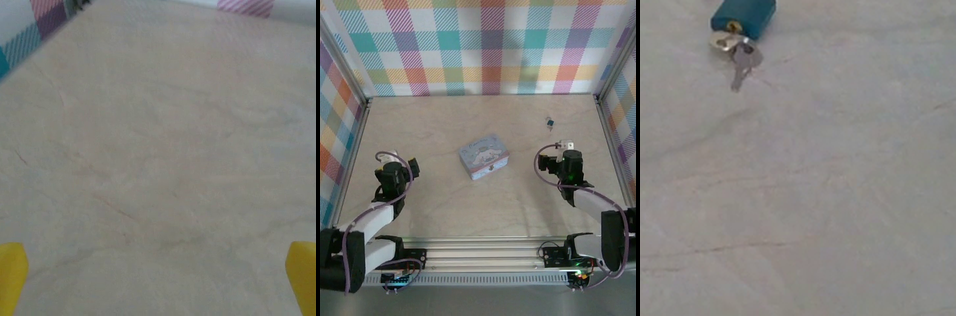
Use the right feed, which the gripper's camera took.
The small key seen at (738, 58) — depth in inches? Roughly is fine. about 12 inches
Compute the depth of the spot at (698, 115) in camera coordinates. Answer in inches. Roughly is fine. about 10 inches
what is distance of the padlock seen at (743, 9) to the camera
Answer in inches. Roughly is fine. about 12 inches
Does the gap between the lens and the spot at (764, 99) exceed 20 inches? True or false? false
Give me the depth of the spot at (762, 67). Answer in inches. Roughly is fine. about 11 inches
